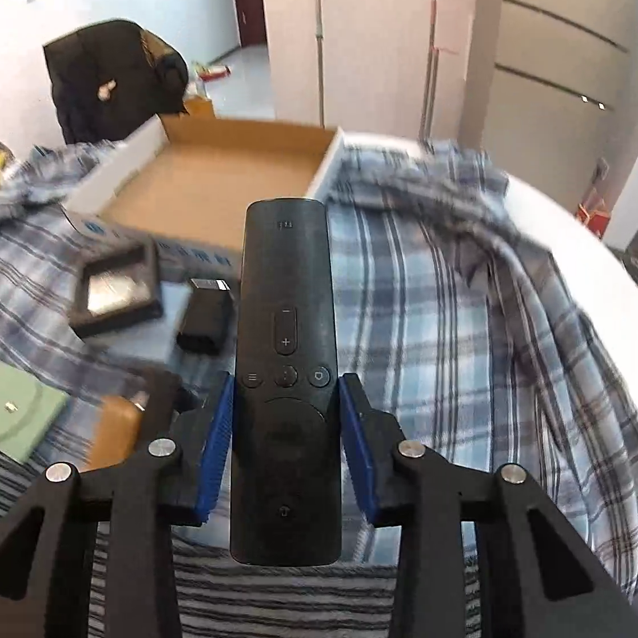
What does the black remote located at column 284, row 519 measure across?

approximately 3.3 centimeters

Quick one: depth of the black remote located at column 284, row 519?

approximately 9.0 centimeters

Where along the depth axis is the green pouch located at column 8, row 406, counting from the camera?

approximately 19.6 centimeters

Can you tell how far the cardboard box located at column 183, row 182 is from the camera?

approximately 36.3 centimeters

